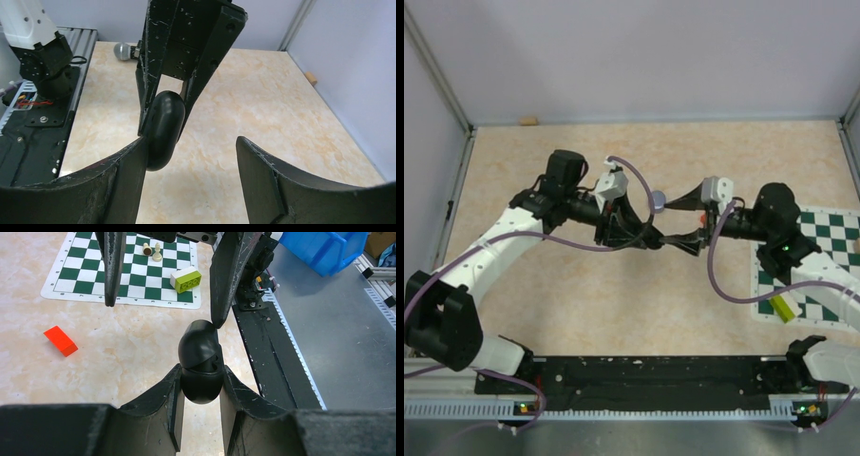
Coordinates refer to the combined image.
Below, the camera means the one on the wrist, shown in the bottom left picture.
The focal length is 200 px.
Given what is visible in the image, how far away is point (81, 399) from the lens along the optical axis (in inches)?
12.93

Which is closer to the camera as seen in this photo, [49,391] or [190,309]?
[49,391]

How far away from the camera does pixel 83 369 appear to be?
35.3 centimetres

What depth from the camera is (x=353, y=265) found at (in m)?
0.700

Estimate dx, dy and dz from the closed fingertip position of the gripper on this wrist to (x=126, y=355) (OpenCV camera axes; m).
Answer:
(-0.142, 0.003, 0.232)

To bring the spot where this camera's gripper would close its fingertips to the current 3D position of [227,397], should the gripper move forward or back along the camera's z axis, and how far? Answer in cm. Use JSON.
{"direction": "back", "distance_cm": 5.7}

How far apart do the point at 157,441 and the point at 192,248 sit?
0.603 meters

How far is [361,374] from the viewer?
463 millimetres

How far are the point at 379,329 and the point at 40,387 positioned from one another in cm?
80.2

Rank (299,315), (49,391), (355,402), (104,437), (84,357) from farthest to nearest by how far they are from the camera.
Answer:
(299,315) → (355,402) → (84,357) → (49,391) → (104,437)

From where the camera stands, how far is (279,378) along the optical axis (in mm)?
418

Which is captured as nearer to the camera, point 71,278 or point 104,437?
point 104,437

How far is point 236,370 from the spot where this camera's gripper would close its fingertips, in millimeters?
274

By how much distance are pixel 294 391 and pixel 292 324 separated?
17.7cm

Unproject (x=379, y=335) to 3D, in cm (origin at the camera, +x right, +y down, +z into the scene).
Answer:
(48.4, -2.4, 54.3)

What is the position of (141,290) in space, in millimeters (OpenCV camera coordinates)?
(-138, -123, 465)

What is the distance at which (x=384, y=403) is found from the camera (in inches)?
17.16

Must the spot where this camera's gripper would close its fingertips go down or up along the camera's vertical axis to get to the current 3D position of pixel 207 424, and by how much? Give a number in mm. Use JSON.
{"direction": "down", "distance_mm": 119}

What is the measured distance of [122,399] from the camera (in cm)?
34.1

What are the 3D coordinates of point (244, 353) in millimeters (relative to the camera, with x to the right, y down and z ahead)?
(94, 21, 436)

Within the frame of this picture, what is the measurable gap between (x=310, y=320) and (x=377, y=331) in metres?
0.209

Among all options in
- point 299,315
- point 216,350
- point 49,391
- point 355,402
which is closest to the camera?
point 216,350

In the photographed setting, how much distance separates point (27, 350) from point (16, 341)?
27mm

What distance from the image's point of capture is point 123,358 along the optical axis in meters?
0.378

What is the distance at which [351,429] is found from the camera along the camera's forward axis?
0.032 meters

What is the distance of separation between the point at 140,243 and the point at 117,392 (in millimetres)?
407

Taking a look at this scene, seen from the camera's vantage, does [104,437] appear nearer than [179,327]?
Yes
